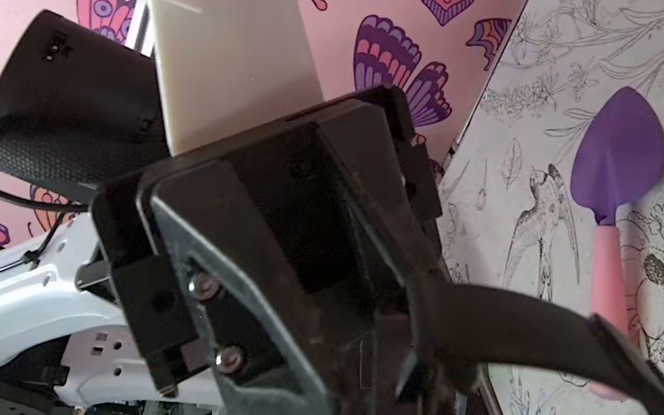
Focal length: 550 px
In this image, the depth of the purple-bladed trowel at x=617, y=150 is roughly 0.383 m.
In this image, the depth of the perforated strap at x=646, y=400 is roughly 0.094 m.
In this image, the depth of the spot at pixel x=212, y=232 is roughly 0.138 m.
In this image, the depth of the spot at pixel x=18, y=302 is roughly 0.362 m.
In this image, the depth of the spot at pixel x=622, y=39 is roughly 0.426 m.
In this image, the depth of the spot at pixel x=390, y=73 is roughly 0.709 m.
